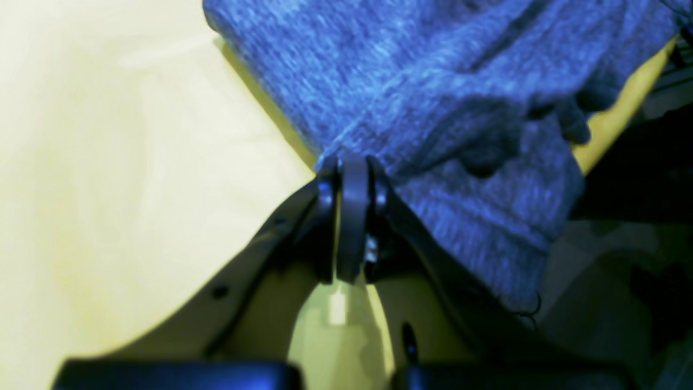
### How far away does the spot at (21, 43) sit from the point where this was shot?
119 millimeters.

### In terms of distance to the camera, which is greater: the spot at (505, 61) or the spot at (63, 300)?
The spot at (505, 61).

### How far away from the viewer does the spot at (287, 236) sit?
78 millimeters.

